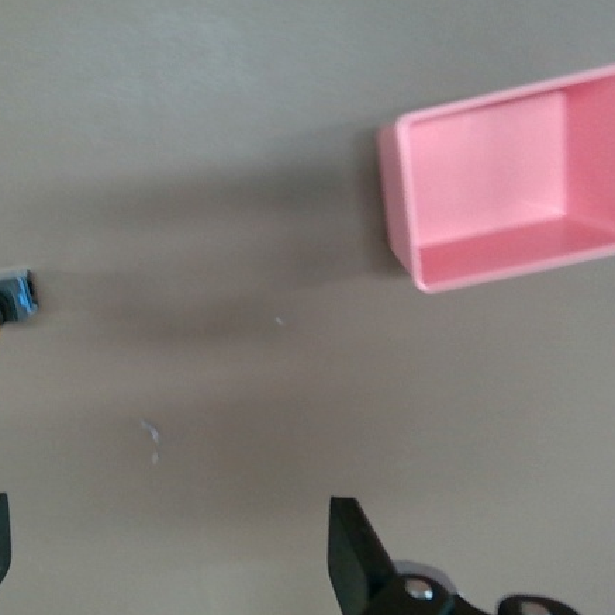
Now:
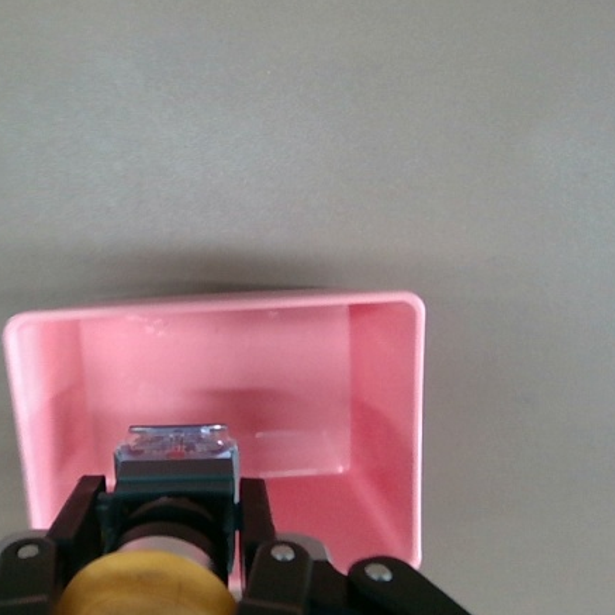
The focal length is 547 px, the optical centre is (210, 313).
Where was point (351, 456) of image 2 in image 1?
[568, 203]
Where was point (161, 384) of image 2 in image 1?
[439, 173]
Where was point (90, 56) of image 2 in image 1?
out of view
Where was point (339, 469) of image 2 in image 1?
[561, 214]
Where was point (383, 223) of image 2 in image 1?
[590, 30]
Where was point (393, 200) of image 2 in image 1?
[597, 12]
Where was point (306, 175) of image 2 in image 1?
[534, 5]
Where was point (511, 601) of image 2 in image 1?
out of view
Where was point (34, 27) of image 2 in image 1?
out of view
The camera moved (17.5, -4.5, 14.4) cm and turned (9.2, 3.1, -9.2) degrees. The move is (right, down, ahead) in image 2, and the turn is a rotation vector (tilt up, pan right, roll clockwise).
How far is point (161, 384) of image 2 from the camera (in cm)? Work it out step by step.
Same point in image 1: (439, 173)
Lens distortion: small
With the camera's turn undone = (439, 173) rotated by (-9.2, -3.1, 9.2) degrees = (412, 299)
Parallax in x = 412 - 161 = 251 px
Pixels from centre = 412 - 210 = 202 px
Depth = (focal length × move right - pixels from centre × move ahead) / parallax = (547 × 17.5 - 202 × 14.4) / 251 = (9572.5 - 2908.8) / 251 = 6663.7 / 251 = 26.5 cm
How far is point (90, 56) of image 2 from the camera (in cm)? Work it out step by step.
Same point in image 1: out of view, so can't triangulate
Depth ≈ 23.6 cm
